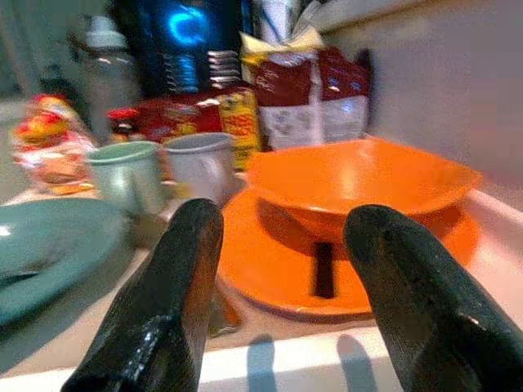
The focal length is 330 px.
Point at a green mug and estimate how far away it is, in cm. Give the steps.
Pixel: (127, 175)
Endpoints: (95, 185), (161, 175)
Size in pixels = sqrt((161 - 95)^2 + (185 - 175)^2) = 67 px
Physical size: about 7.1 cm
Distance from the camera = focal length * physical size / size in pixels = 330 * 7.1 / 67 = 35.0 cm
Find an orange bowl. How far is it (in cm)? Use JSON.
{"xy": [360, 184], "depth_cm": 35.2}
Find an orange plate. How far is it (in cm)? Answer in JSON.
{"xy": [270, 269], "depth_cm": 25.8}
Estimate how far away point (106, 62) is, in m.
0.54
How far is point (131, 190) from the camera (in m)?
0.35
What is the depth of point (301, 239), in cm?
29.7
